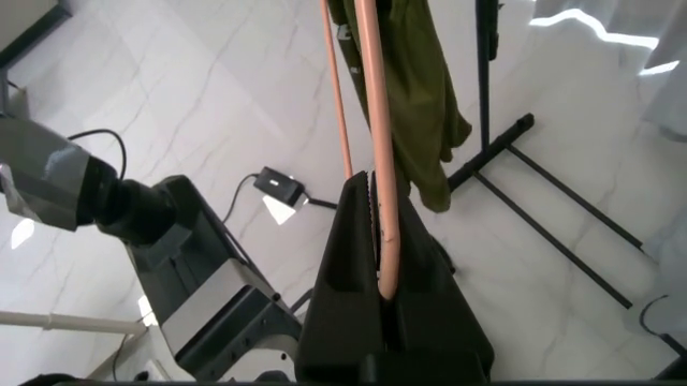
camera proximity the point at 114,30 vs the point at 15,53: The point at 114,30
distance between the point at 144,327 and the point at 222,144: 86 centimetres
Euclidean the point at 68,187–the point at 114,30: 288 centimetres
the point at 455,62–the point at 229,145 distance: 106 centimetres
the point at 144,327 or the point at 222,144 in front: The point at 144,327
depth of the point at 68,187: 39 centimetres
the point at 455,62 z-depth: 134 centimetres
